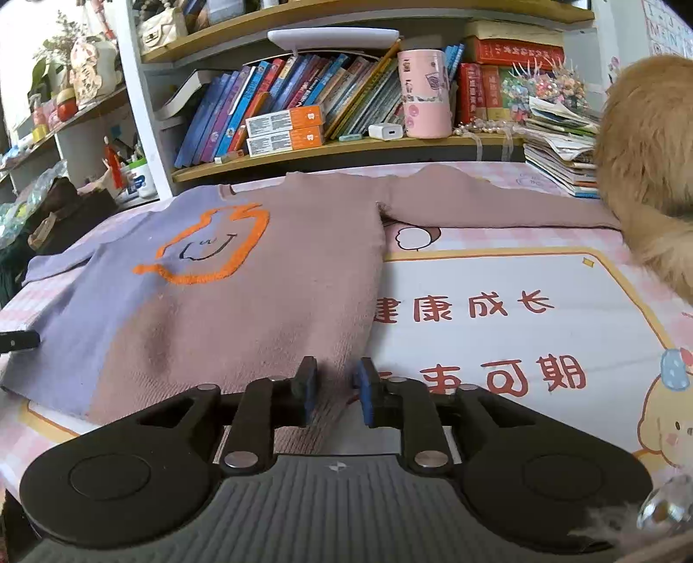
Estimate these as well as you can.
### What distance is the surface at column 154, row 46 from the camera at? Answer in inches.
17.1 in

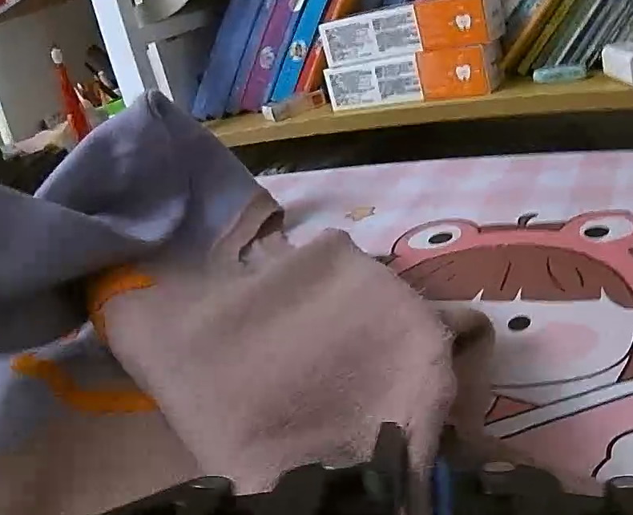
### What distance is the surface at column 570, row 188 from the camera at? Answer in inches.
13.3 in

